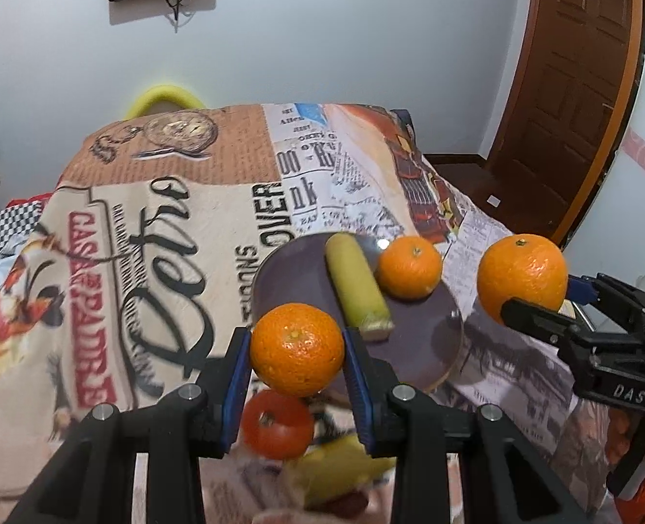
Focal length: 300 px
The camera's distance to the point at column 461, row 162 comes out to 195.2 cm.
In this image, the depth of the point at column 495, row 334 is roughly 27.0 cm.
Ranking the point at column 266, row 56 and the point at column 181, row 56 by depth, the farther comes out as the point at column 266, row 56.
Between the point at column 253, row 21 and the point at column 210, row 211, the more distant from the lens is the point at column 253, row 21.
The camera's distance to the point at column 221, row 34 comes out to 85.9 cm.
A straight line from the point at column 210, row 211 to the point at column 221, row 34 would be 100.1 cm long.
